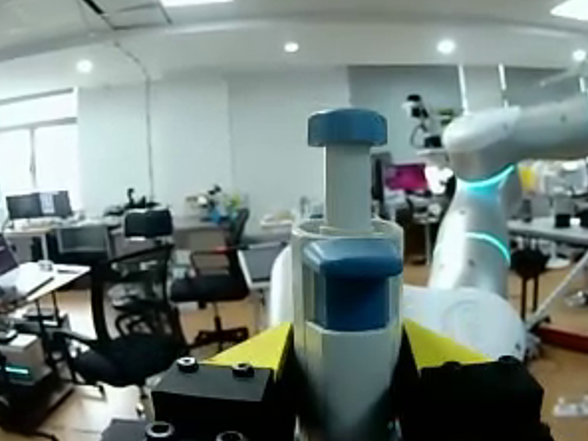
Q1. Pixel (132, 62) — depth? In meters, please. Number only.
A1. 4.238

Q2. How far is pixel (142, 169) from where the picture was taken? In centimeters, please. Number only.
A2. 504.3

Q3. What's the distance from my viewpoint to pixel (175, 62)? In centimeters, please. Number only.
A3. 446.9

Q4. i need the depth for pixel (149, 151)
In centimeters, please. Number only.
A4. 504.6

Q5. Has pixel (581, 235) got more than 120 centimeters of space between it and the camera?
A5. Yep.

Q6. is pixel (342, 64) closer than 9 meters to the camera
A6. Yep.

